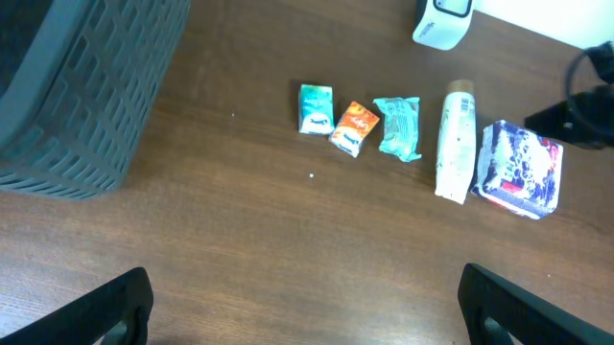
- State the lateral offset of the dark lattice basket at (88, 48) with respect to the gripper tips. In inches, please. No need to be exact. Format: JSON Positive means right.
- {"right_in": -6}
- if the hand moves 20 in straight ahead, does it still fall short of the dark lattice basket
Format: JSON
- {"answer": false}
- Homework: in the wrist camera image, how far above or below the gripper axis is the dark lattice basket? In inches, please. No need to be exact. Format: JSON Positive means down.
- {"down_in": -2}
